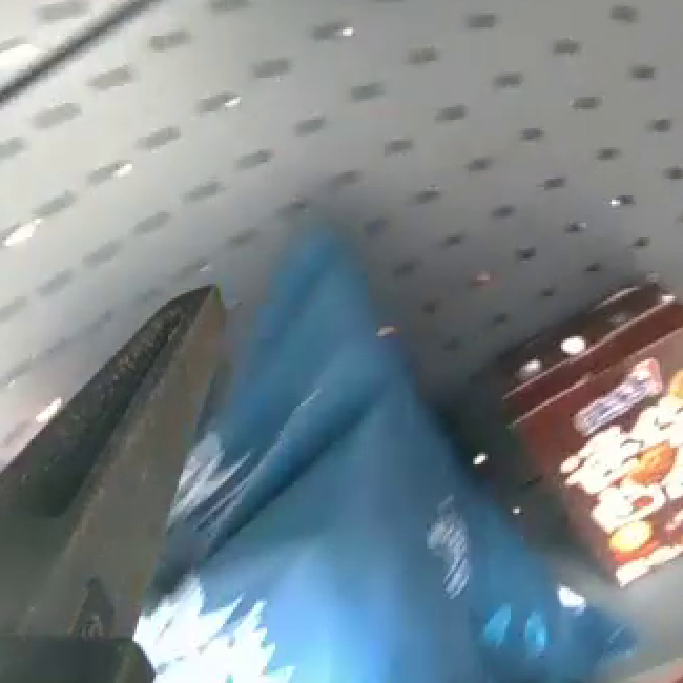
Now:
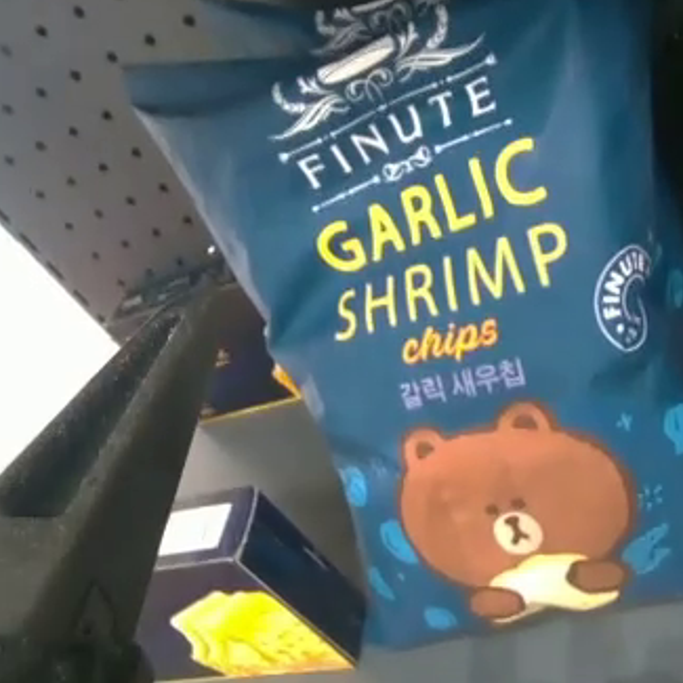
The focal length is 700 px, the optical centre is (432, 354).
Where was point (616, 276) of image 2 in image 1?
out of view
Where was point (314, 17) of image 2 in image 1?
hidden
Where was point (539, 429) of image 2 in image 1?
out of view
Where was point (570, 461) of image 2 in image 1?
out of view
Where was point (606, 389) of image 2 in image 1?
out of view
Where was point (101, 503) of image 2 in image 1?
on the gripper
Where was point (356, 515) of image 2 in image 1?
out of view
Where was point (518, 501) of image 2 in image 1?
out of view
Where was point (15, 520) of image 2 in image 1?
on the gripper
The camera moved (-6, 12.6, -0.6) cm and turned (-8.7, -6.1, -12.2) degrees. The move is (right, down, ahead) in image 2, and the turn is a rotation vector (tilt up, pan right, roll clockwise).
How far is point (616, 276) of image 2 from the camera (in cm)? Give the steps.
Same point in image 1: out of view, so can't triangulate
Depth ≈ 21.4 cm
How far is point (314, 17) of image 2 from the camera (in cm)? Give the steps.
Same point in image 1: hidden, so can't triangulate
Depth ≈ 26.0 cm
